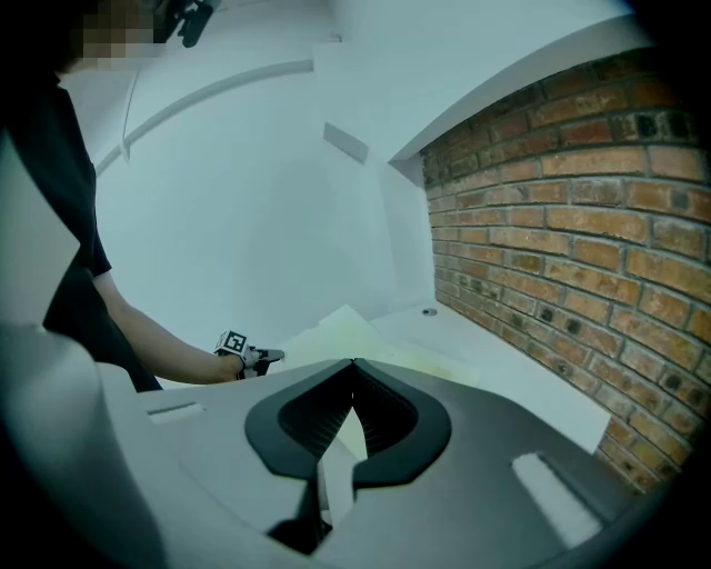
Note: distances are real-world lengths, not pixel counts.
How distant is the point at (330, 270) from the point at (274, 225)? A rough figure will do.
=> They're about 35 cm apart.
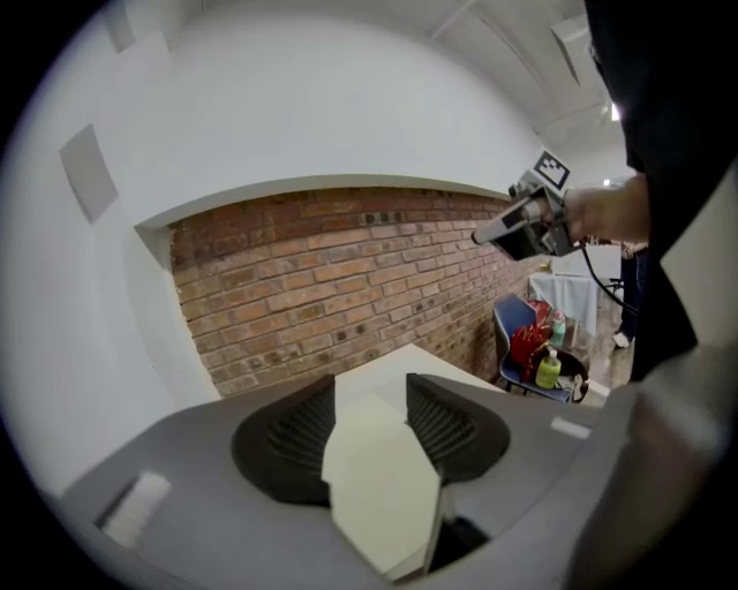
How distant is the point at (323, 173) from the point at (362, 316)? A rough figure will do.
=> They're about 50 cm apart.
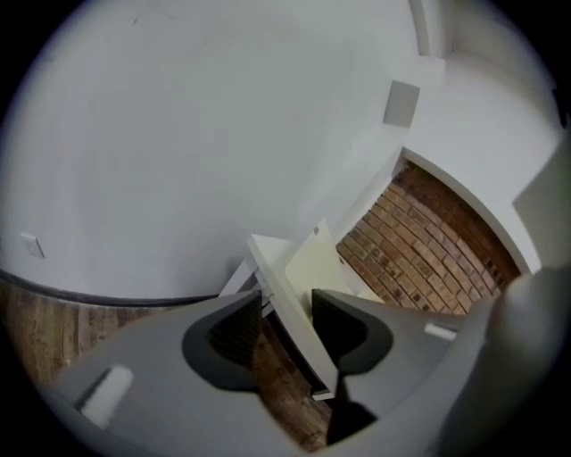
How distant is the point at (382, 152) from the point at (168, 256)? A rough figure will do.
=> They're about 104 cm apart.
